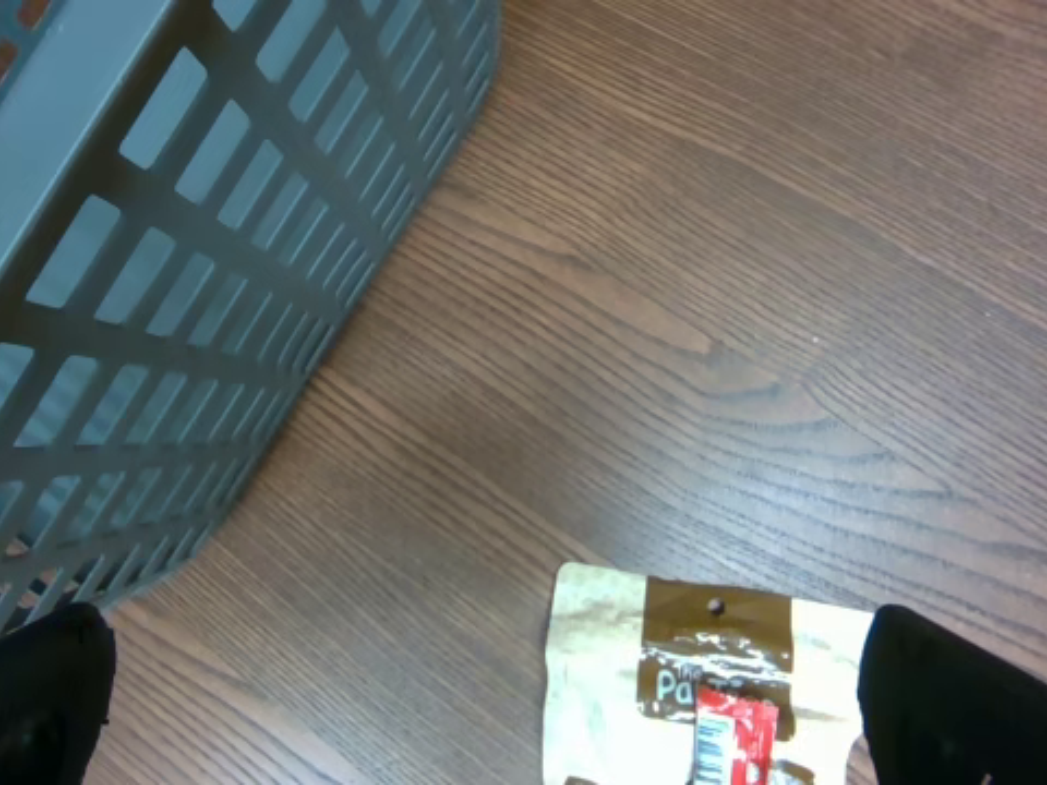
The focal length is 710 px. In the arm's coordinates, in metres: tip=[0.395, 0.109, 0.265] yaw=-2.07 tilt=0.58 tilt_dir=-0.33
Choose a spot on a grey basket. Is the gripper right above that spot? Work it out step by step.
Grey basket: at (55, 371)
Going straight down, the gripper lands at: (534, 519)
Error right in the picture ≈ -0.103 m
Error up in the picture ≈ 0.045 m
Picture right, in the arm's axes = (cos(yaw), sin(yaw)) = (cos(-2.07), sin(-2.07)) = (-0.479, -0.878)
Picture up, in the arm's axes = (-sin(yaw), cos(yaw)) = (0.878, -0.479)
Move = error right × picture right + error up × picture up = -0.103 × (-0.479, -0.878) + 0.045 × (0.878, -0.479) = (0.089, 0.069) m
Goal = tip + move = (0.395, 0.109) + (0.089, 0.069) = (0.484, 0.178) m
Distance to move = √(0.089² + 0.069²) = 0.113 m
Lined up (within 0.02 m)? 0.113 ≥ 0.02, so no
